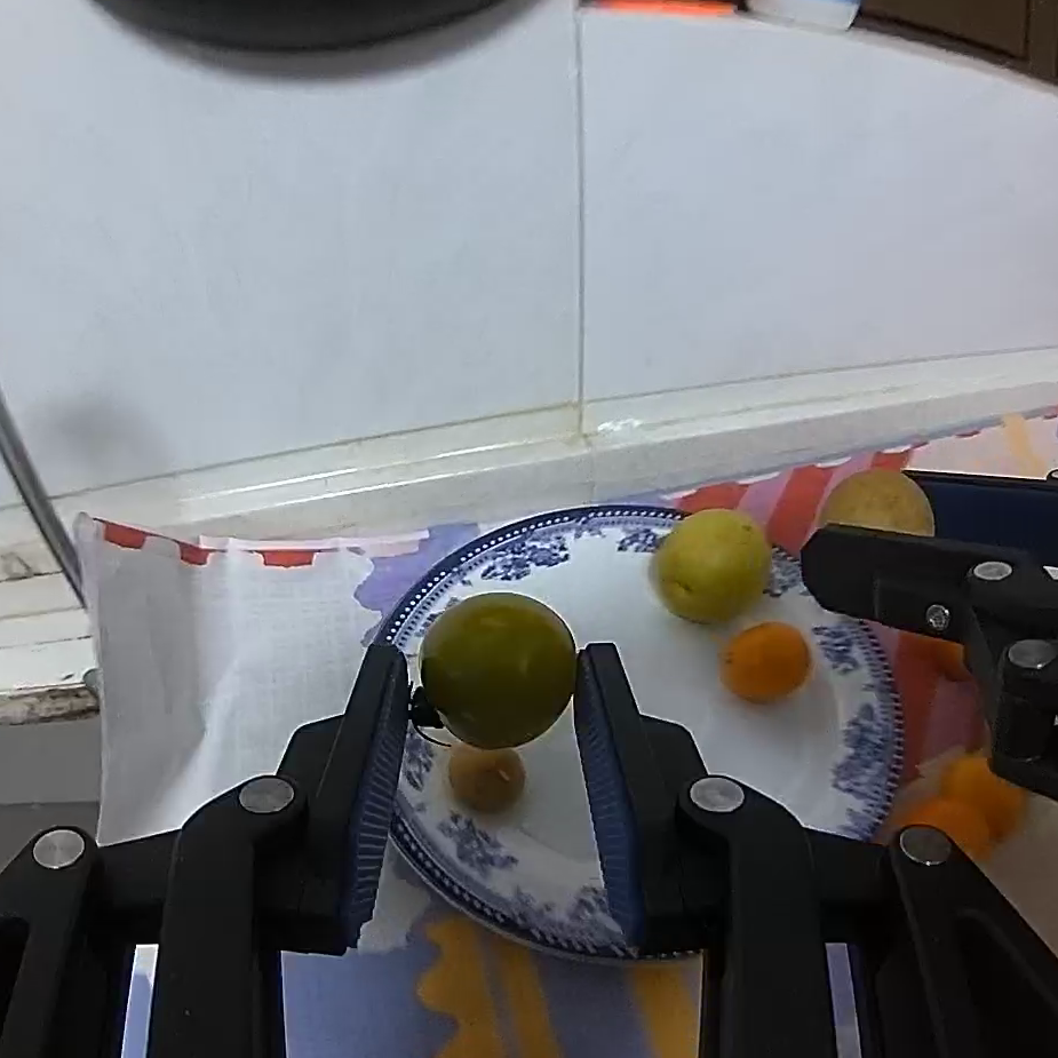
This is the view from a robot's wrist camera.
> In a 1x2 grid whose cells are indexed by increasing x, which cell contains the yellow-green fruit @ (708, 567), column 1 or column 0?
Column 1.
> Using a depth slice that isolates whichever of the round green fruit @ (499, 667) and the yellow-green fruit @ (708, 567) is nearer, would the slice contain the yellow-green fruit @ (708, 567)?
No.
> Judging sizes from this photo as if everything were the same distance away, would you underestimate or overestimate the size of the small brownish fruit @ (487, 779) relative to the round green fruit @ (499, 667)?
Underestimate.
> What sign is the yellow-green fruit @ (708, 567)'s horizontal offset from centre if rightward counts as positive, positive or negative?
Positive.
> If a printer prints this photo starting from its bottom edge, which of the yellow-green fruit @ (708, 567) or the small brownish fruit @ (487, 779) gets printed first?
The small brownish fruit.
